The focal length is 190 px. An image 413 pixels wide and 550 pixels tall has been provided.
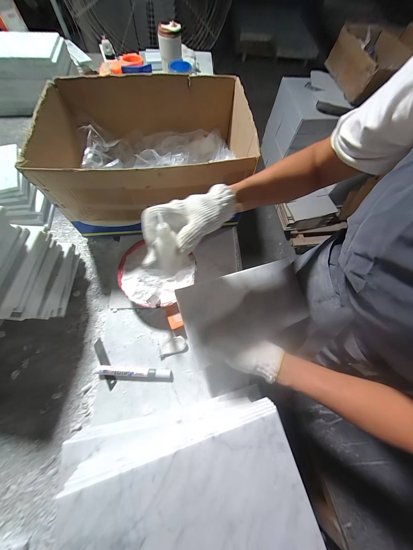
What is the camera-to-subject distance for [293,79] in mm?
1186

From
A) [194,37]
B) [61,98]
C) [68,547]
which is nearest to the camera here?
[68,547]

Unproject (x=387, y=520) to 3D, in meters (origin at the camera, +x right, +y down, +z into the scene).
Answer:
(0.438, 0.593, 0.452)

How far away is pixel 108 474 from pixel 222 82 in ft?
2.492

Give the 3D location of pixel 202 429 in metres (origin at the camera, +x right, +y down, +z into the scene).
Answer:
(-0.007, 0.235, 0.284)

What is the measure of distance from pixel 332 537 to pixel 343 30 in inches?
86.06

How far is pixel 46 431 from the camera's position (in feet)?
1.148

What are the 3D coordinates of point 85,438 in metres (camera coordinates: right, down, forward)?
(-0.194, 0.262, 0.299)

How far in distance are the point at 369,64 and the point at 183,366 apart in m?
1.735

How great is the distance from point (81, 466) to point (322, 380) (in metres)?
0.384

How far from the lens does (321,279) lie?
374mm

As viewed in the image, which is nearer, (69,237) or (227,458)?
(227,458)

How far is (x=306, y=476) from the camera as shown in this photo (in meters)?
0.459

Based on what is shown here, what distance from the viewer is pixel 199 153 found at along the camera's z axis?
1.854 feet

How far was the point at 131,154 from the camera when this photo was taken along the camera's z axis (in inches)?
22.53

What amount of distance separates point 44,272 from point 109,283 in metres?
0.126

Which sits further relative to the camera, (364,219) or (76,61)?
(76,61)

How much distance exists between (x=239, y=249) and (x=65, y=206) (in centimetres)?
41.7

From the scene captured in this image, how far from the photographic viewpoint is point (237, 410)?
1.018ft

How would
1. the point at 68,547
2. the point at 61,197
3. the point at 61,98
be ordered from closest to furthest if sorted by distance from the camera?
the point at 68,547, the point at 61,197, the point at 61,98

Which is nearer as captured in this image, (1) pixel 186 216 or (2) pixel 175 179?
(1) pixel 186 216

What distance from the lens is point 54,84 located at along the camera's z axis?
0.411 m

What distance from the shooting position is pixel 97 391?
1.217 feet
